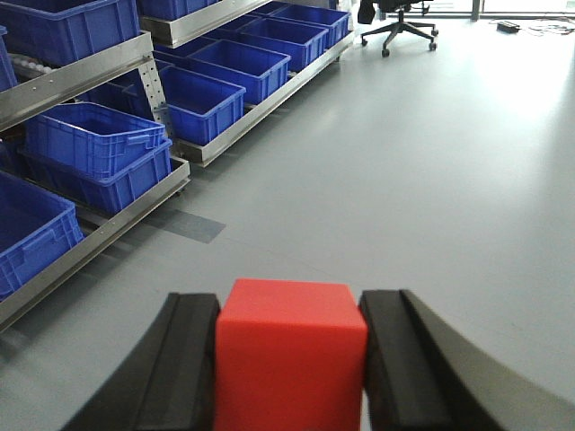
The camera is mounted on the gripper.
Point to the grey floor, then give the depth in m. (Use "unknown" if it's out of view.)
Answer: (431,180), 1.93 metres
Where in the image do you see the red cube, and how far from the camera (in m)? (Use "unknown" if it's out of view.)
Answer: (288,355), 0.10 metres
